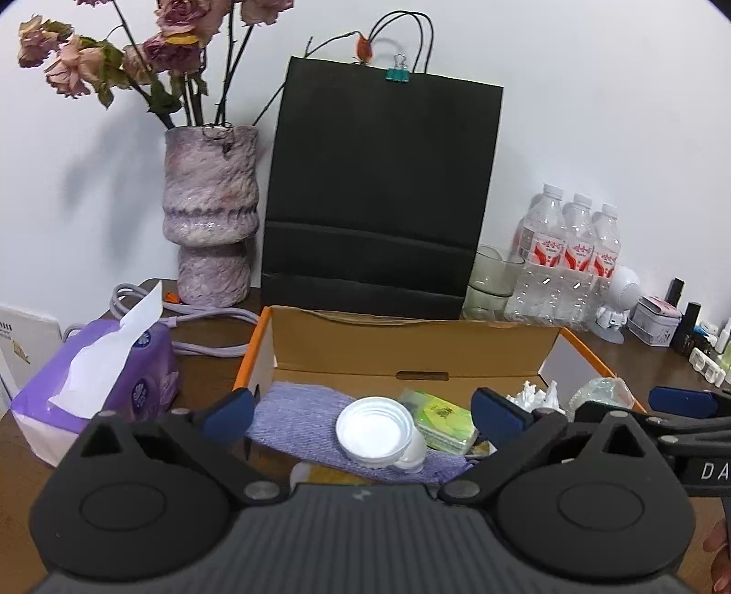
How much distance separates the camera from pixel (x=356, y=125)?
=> About 34.8cm.
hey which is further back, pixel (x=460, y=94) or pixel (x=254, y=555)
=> Pixel (x=460, y=94).
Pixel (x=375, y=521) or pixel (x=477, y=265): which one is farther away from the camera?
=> Pixel (x=477, y=265).
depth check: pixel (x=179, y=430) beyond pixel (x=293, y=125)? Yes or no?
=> No.
